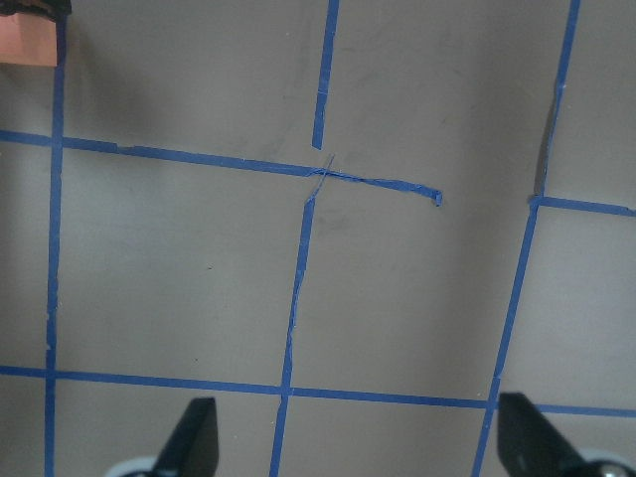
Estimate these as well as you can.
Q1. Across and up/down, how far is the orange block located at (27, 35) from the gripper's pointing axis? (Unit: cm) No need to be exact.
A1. Left by 25 cm, then up by 20 cm

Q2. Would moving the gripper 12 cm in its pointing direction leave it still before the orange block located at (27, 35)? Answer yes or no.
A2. Yes

